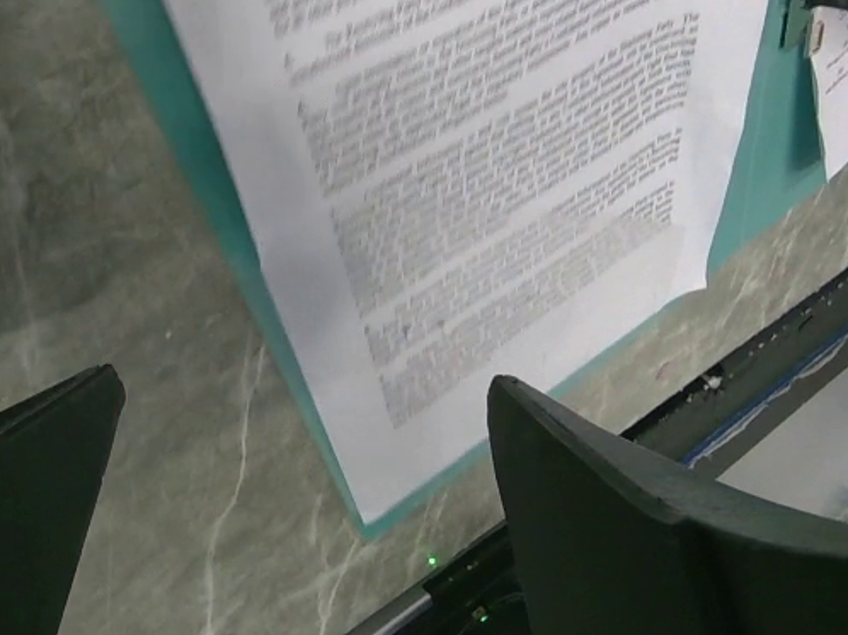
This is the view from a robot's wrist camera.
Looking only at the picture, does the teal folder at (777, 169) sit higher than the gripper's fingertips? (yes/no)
Yes
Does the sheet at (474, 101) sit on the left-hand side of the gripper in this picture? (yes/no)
No
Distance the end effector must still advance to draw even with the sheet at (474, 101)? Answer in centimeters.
Roughly 10.4 centimeters
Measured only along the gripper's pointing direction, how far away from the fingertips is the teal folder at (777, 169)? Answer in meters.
Roughly 0.192 meters
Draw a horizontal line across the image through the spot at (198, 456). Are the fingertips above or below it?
Above
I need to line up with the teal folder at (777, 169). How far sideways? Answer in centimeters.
Right by 23.4 centimeters
